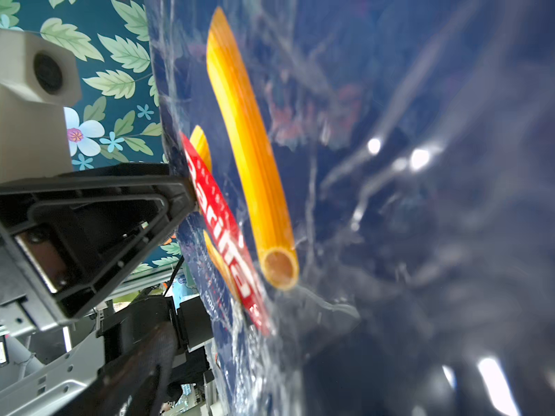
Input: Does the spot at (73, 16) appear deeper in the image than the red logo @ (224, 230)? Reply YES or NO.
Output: YES.
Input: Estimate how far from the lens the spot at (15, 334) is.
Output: 11.9 centimeters.
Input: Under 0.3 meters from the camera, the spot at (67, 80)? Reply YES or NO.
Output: YES.
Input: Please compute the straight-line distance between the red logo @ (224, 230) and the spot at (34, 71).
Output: 15.3 centimeters.
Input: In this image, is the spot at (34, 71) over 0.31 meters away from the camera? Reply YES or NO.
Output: NO.
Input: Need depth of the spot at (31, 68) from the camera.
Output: 13.5 centimeters.
